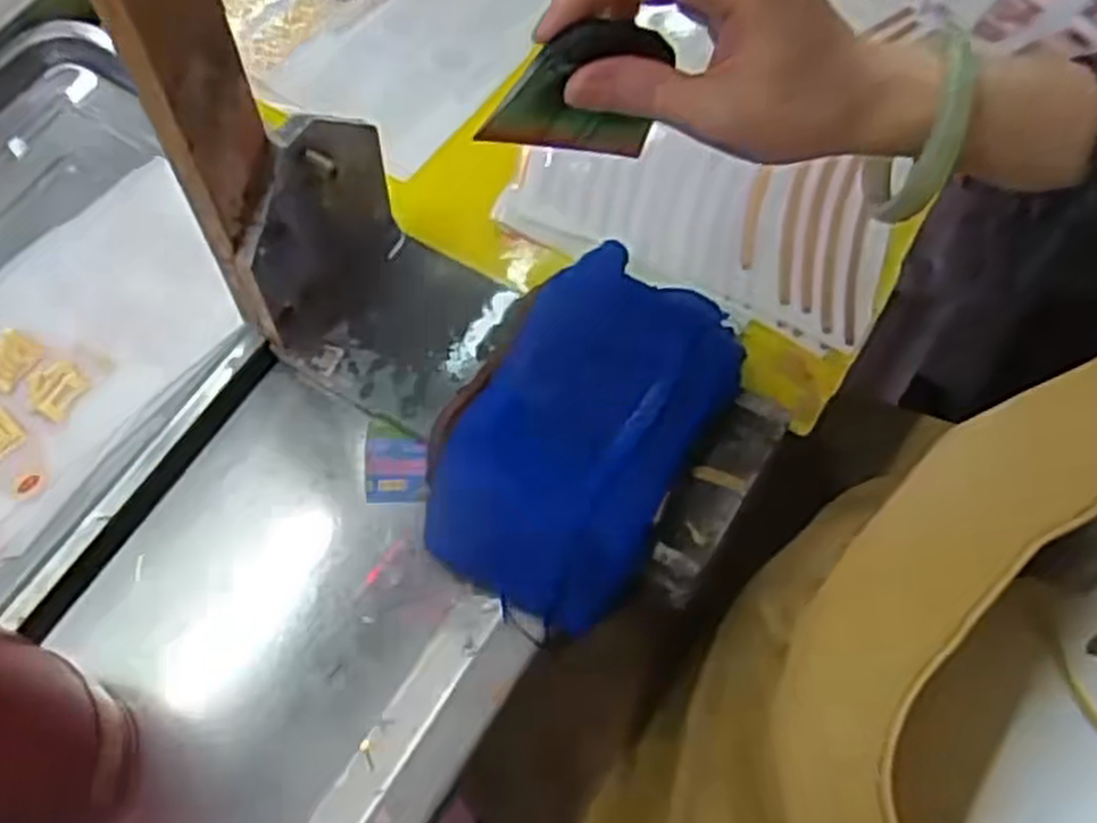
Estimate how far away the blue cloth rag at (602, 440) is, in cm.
44.9
